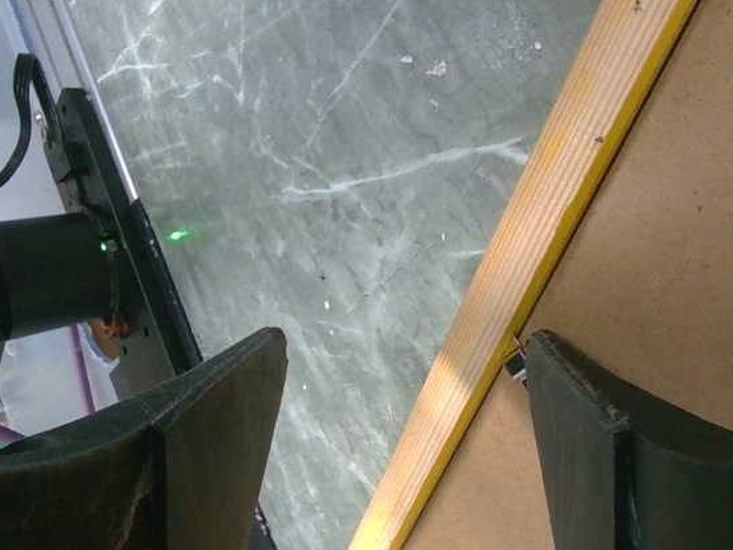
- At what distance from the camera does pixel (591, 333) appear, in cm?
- 14.0 centimetres.
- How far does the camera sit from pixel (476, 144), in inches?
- 6.5 inches.
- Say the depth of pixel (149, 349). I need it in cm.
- 33.9 centimetres.
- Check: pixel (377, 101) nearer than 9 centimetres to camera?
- No.
